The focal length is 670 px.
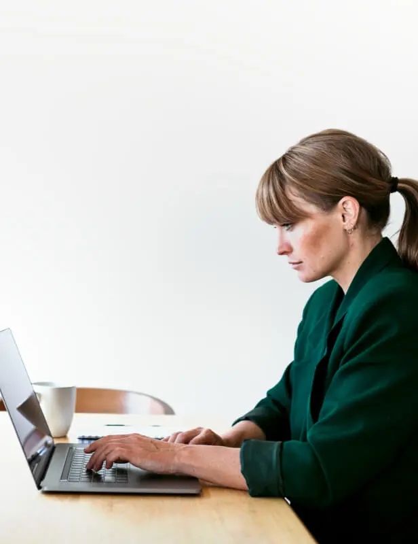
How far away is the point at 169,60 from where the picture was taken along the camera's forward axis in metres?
2.79

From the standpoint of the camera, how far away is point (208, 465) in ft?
3.80

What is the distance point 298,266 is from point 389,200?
24 centimetres

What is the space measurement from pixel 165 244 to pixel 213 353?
51 centimetres

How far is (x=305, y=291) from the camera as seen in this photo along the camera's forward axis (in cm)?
290

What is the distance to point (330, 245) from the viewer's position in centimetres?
139

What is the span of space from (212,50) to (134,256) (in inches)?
36.4

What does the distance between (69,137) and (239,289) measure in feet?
3.13

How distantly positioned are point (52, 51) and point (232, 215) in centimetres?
100

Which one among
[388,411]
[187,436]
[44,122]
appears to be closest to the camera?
[388,411]

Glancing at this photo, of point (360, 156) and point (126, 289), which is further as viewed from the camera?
point (126, 289)

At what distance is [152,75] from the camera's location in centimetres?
279

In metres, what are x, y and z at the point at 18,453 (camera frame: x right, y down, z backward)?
(-0.40, 0.38, -1.39)

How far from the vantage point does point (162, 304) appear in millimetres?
2818

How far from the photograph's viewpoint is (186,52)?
2797 millimetres

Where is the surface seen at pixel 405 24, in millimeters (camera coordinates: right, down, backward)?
(843, -1058, -2859)

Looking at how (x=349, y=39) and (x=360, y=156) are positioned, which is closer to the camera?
(x=360, y=156)

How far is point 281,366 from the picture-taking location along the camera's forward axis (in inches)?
114

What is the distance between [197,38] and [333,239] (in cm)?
171

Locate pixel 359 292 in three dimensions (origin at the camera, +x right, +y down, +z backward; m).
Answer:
(0.31, 0.04, -1.36)

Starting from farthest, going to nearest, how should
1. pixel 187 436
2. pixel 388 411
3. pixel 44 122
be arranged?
pixel 44 122
pixel 187 436
pixel 388 411

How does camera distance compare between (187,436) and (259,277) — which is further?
(259,277)

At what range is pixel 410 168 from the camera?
2914mm
